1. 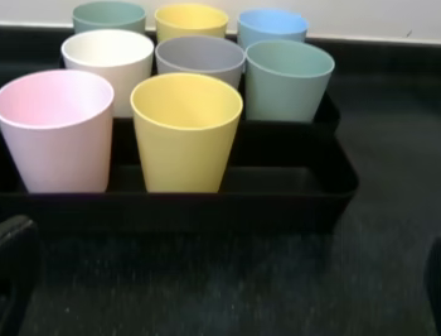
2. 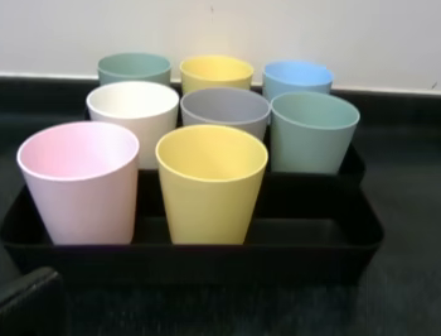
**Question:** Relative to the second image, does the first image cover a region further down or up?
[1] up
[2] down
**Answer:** 2

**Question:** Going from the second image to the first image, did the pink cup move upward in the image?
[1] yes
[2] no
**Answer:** 1

